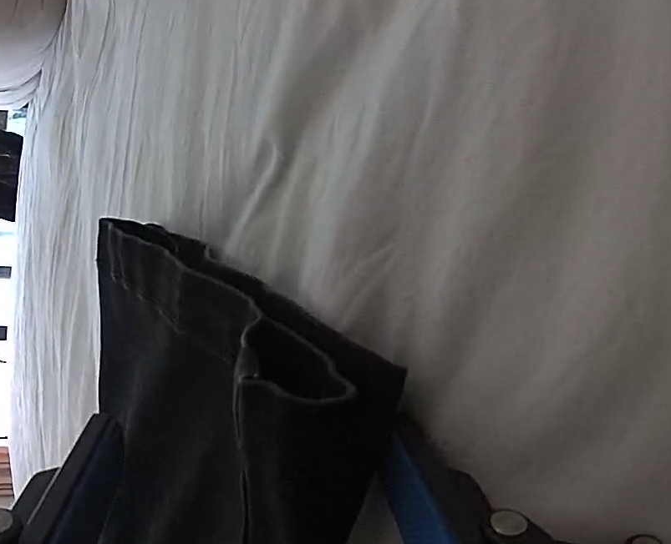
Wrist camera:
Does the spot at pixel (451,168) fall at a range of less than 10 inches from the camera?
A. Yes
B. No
A
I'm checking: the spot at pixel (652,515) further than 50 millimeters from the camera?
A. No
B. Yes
B
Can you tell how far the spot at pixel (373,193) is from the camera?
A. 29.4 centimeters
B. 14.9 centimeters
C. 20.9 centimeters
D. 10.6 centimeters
B
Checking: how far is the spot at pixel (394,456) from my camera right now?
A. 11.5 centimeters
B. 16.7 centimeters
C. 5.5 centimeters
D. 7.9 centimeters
A
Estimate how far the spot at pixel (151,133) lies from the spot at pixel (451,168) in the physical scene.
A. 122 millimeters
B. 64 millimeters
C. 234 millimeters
C
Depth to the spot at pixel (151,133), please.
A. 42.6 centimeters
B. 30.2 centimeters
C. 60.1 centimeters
B
